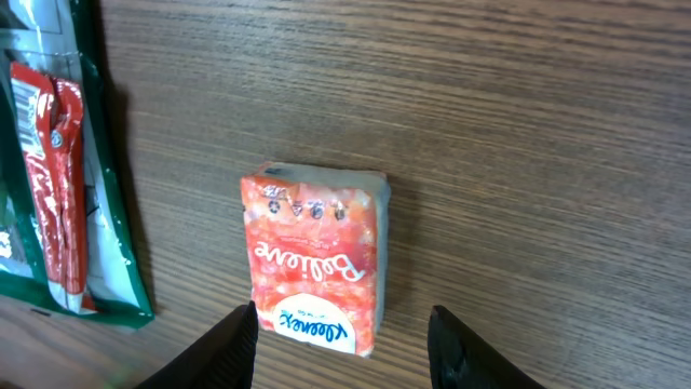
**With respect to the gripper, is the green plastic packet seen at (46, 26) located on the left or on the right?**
Left.

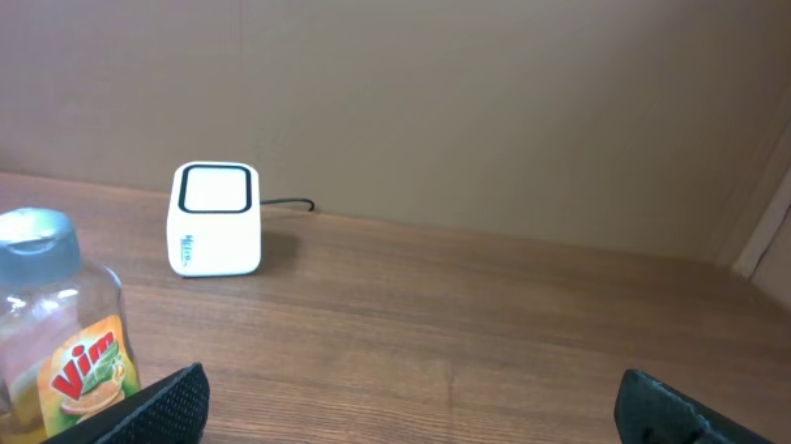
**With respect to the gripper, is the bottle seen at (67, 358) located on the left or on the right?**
Left.

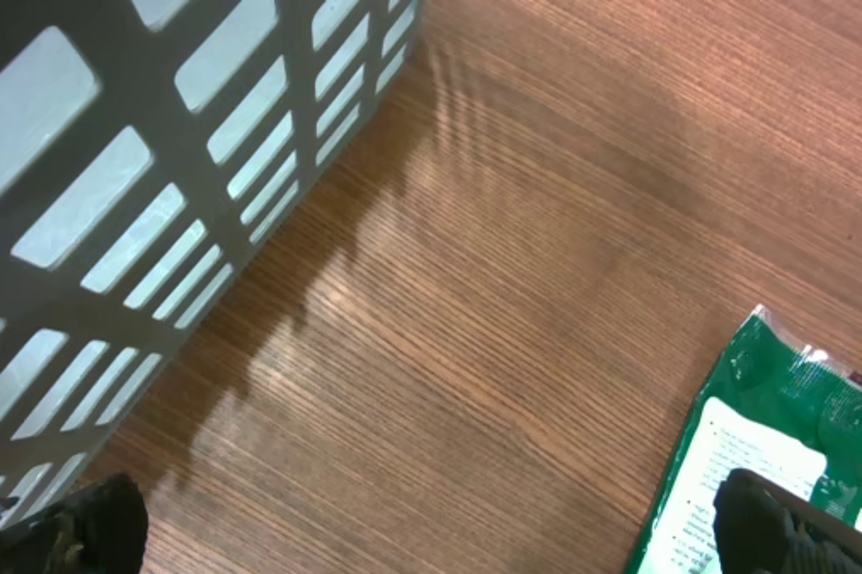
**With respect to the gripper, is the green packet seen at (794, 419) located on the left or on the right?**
Right.

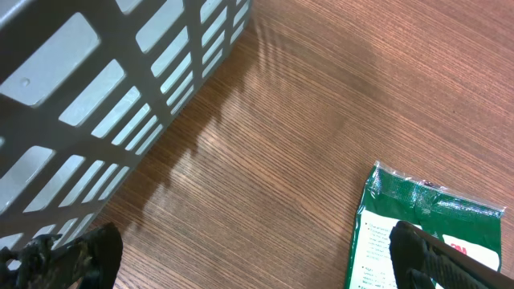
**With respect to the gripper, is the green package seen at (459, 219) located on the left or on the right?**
Right.

